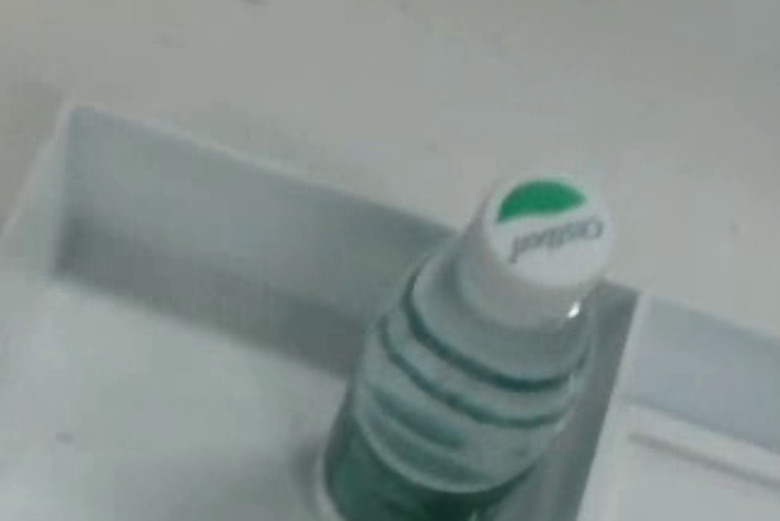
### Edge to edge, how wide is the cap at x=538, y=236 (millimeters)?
Roughly 33 millimeters.

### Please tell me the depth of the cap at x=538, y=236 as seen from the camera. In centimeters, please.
Roughly 33.3 centimeters.

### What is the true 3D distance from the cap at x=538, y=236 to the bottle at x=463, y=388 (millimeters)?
Roughly 53 millimeters.

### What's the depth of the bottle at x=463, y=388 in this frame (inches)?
Roughly 14.7 inches.

